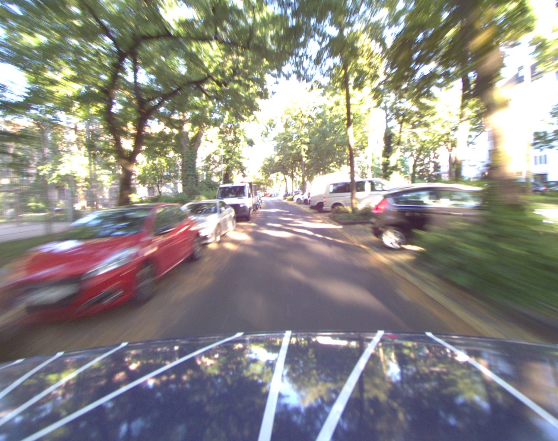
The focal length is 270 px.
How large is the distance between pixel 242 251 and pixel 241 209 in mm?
7315

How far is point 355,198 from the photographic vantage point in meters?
12.6

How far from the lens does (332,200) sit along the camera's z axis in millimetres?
15056

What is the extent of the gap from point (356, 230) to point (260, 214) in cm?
1129

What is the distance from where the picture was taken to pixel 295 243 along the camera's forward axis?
28.1ft

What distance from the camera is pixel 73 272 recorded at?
3.67 meters

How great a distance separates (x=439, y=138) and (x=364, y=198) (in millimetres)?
22158

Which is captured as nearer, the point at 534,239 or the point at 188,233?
the point at 534,239

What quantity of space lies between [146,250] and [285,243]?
4.78 meters

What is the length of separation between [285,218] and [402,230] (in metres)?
11.2

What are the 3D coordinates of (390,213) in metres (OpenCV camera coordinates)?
(2.64, -0.19, 6.36)

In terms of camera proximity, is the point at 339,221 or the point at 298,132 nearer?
the point at 339,221

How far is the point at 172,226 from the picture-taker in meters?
5.71

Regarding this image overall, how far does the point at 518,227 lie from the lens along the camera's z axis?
11.3 feet

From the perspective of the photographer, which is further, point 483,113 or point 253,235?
point 253,235

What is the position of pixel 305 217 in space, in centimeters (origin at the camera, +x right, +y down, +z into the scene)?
(165, -24, 1697)

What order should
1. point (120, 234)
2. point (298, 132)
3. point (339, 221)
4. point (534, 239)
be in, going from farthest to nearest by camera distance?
point (298, 132) > point (339, 221) > point (120, 234) > point (534, 239)

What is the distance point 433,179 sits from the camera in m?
66.4

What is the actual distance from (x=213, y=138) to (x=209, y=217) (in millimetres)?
26845

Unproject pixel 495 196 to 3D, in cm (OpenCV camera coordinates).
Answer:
(301, -34, 367)

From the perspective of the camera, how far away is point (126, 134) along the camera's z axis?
11.5 meters

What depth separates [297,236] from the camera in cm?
1009

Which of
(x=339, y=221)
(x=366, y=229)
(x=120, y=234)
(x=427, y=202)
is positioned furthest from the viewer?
(x=339, y=221)
